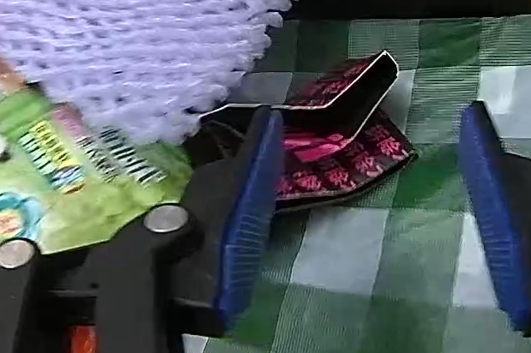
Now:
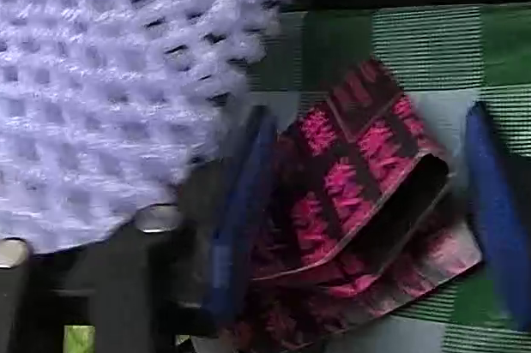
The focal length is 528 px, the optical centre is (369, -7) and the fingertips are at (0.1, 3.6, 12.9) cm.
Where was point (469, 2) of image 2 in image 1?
[412, 17]
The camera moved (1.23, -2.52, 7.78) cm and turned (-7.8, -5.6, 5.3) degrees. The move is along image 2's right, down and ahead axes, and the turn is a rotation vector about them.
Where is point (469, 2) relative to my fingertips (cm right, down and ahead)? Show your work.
Match in image 1: (412, 17)
Lens distortion: small
Corrected for the turn = (412, 17) rotated by (7.8, 5.6, -5.3) degrees = (464, -62)
Disparity in y = -62 - 2 = -64 px
Pixels from centre = -62 - (-7) = -55 px
Depth = (focal length * move down - pixels from centre * move ahead) / disparity = (528 * (-2.52) - (-55) * 7.78) / (-64) = (-1330.56 - (-427.9)) / (-64) = -902.66 / (-64) = 14.1 cm
Right of the camera = (x - centre x) * depth / focal length = (469 - 369) * 14.1 / 528 = 2.7 cm
Down from the camera = (y - centre y) * depth / focal length = (2 - (-7)) * 14.1 / 528 = 0.2 cm
From the fingertips = (right, down, depth) - fingertips = (2.7, 0.2, 14.1) - (0.1, 3.6, 12.9) = (2.6, -3.4, 1.2) cm
Between the fingers? no
